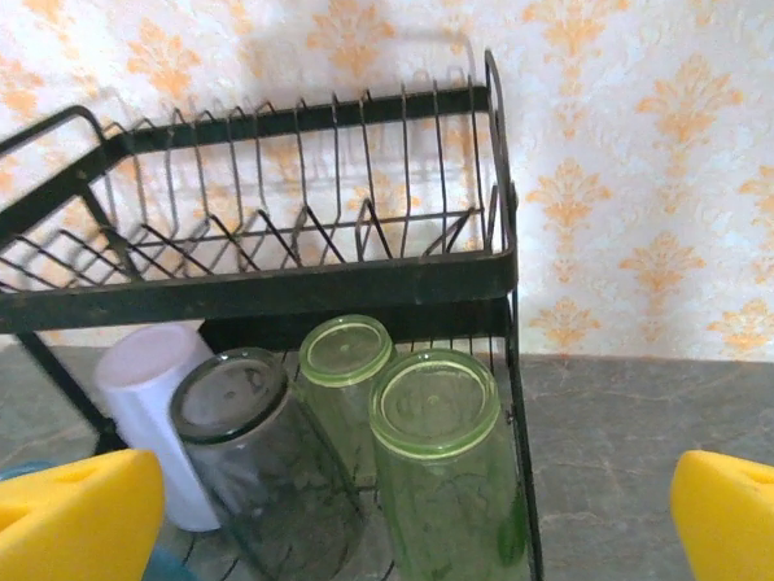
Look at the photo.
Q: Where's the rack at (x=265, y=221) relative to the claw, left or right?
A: Left
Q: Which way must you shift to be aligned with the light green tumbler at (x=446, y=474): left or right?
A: Right
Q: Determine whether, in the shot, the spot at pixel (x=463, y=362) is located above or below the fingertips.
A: Above
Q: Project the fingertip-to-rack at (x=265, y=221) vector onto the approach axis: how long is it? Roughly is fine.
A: 329 mm
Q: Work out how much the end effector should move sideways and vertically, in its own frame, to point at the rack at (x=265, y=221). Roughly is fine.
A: Left 125 mm and down 63 mm
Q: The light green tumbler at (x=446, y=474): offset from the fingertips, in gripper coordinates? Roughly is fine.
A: Right 13 mm, down 100 mm and forward 95 mm
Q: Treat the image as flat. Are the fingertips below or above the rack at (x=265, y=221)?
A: Below
